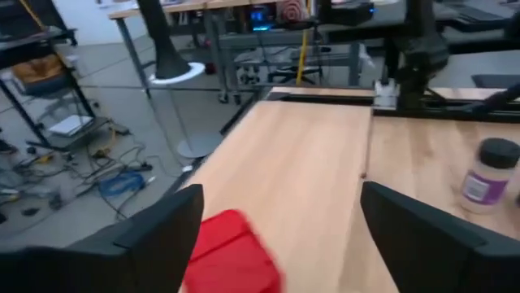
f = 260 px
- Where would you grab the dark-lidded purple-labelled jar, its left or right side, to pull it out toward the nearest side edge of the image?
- Right.
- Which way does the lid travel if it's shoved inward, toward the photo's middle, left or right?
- Left.
